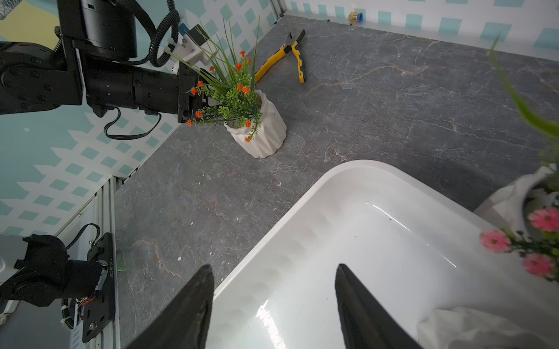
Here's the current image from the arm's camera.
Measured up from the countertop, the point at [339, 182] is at 6.9cm.
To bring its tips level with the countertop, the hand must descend 16.7cm.
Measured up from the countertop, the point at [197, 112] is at 12.8cm.
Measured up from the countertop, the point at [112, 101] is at 19.5cm.
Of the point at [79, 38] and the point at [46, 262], the point at [79, 38] is higher.
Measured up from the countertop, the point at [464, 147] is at 0.0cm.
